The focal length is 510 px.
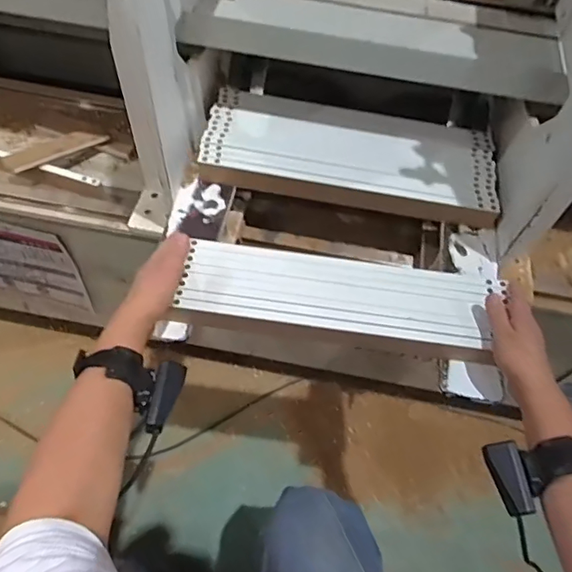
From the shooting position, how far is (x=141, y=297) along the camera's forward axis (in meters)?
0.529

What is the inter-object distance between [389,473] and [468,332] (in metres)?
0.695

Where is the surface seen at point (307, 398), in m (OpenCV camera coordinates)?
(0.052, 0.278, 1.245)

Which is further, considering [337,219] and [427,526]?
[427,526]

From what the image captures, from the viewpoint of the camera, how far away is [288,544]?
66.8 cm

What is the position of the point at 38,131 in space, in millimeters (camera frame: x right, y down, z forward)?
(-454, -284, 927)

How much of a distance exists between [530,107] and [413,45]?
18.4cm

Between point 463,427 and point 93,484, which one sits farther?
point 463,427

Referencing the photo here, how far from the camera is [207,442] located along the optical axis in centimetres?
119.7

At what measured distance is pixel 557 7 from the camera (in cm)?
66.0

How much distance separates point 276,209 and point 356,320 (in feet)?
1.161

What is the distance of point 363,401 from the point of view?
1.253 metres

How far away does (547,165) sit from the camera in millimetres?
624

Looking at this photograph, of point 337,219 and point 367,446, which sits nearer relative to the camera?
point 337,219

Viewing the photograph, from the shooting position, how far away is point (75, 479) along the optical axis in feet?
1.273

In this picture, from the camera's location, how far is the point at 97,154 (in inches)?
36.00

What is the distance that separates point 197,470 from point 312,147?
80.0 centimetres

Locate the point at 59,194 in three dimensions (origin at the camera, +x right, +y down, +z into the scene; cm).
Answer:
(-37.9, -15.4, 84.7)

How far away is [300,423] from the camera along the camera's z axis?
4.046 feet

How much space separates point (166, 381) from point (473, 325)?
36.1 centimetres

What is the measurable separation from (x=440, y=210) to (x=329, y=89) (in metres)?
0.433

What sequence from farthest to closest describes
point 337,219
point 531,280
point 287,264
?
point 337,219, point 531,280, point 287,264

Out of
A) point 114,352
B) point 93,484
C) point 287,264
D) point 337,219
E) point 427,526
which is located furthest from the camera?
point 427,526
